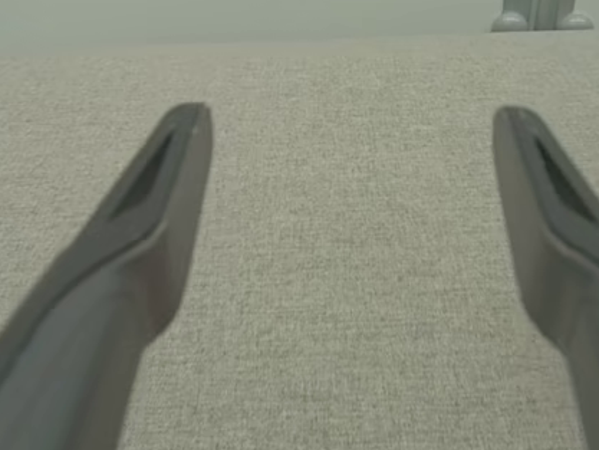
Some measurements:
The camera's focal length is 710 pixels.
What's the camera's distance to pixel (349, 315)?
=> Along the camera's viewing axis, pixel (349, 315) is 262 mm out.
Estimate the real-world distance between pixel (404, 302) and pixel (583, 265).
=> Going straight from pixel (404, 302) to pixel (583, 265) covers 184 mm.
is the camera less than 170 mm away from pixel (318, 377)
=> no
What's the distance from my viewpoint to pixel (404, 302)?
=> The camera sees pixel (404, 302) at a depth of 264 mm.
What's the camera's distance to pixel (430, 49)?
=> From where the picture was taken, pixel (430, 49) is about 418 mm away.
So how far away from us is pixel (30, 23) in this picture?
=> The distance from the camera to pixel (30, 23) is 744 mm.
